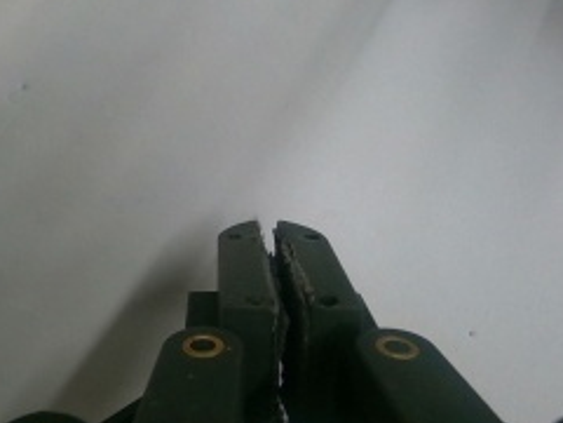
Which is farther away in this picture, pixel (397, 370) or pixel (55, 226)?
=> Pixel (55, 226).
Guess how far pixel (48, 327) is from the lens.
=> 10.4 centimetres.
Checking: how far is pixel (19, 337) from my camera right now?
=> 10.1 centimetres.
What distance separates pixel (376, 57) from the camera?
=> 16.1 centimetres.
Report the point-to-point distance between pixel (19, 337) and pixel (247, 240).
=> 5.4 centimetres.
Can you measure pixel (153, 400) to pixel (397, 370)?
=> 3.1 centimetres.
